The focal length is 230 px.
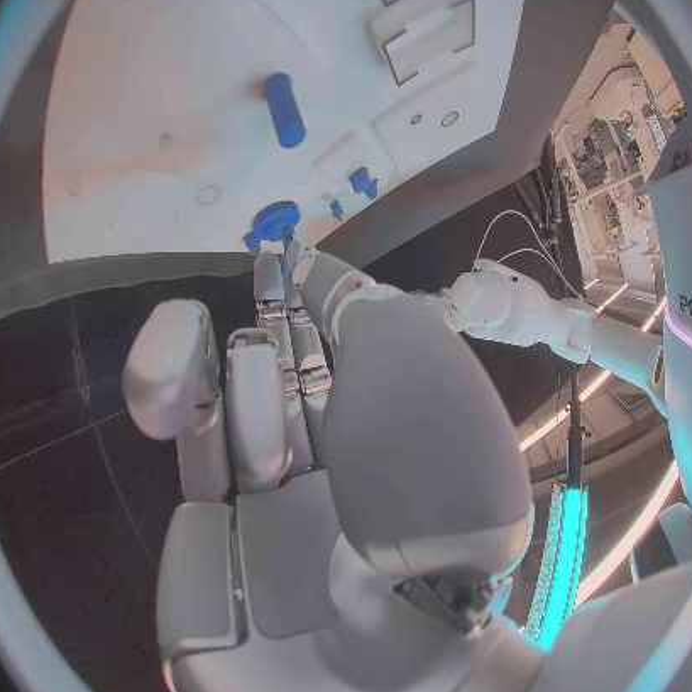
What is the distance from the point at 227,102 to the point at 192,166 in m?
0.056

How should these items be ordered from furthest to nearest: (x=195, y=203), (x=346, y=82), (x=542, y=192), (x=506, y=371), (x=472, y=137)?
(x=506, y=371) → (x=542, y=192) → (x=472, y=137) → (x=195, y=203) → (x=346, y=82)

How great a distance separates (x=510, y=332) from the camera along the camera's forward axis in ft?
1.025

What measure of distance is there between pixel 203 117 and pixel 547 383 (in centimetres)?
130.5

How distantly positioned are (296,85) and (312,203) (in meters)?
0.166

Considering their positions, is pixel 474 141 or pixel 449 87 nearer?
pixel 449 87

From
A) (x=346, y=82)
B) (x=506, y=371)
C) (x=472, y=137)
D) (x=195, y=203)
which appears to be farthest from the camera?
(x=506, y=371)

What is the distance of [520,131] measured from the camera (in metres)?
0.256

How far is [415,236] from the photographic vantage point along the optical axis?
2.343 ft

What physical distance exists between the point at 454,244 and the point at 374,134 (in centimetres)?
58.6

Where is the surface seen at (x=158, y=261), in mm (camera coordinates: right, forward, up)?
(-228, 218, 79)

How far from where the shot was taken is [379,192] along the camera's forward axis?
1.060ft

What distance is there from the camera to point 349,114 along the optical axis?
16.0cm

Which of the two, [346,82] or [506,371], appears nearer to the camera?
[346,82]

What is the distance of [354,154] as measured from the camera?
0.697ft

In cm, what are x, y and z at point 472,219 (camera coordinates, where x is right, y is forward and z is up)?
(40.7, 62.6, 32.4)

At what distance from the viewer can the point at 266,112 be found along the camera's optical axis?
0.128 metres

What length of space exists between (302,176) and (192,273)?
19.7 cm

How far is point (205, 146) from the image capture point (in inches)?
5.02

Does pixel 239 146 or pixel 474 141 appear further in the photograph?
pixel 474 141

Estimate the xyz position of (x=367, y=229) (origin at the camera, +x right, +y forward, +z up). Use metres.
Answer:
(0.048, 0.483, 0.208)

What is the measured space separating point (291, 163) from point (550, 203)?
2.586 ft

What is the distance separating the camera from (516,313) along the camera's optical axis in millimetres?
300
